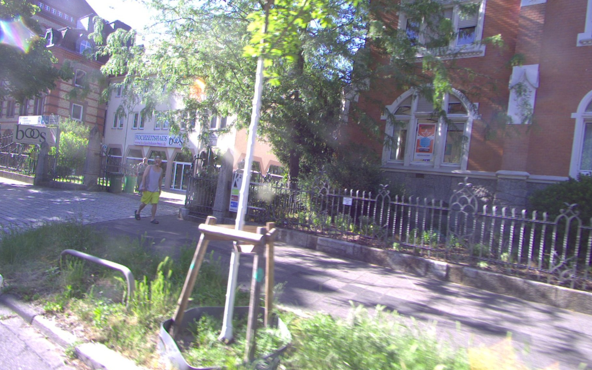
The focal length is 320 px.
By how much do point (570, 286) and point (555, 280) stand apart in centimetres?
60

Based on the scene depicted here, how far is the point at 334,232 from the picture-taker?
25.5ft

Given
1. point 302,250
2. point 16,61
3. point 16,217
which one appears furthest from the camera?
point 16,61

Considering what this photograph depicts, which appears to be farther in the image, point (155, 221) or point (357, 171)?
point (357, 171)

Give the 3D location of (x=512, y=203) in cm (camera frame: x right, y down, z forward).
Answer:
(657, 53, 955)

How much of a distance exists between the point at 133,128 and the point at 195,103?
25.7 meters

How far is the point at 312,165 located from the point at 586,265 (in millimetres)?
7828

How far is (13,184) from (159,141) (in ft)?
44.5

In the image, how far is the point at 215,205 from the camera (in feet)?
28.9

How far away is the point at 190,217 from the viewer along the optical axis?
9.38 metres

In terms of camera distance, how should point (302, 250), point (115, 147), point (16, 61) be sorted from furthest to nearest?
point (115, 147) → point (16, 61) → point (302, 250)

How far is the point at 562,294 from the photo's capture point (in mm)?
4785

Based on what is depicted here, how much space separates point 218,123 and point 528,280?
22.6m

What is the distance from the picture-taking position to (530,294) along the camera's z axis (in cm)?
497

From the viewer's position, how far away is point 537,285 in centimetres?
494

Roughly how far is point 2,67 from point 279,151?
39.1 feet

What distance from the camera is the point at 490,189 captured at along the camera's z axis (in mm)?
10464

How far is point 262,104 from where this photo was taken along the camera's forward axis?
9.73 ft

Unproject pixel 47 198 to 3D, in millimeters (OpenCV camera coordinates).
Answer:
(-8877, 468, 11688)

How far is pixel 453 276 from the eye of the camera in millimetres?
5592

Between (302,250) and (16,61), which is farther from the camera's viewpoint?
(16,61)

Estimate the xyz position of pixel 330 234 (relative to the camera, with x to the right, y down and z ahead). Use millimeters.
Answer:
(774, 1086, 7204)

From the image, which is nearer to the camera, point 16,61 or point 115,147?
point 16,61
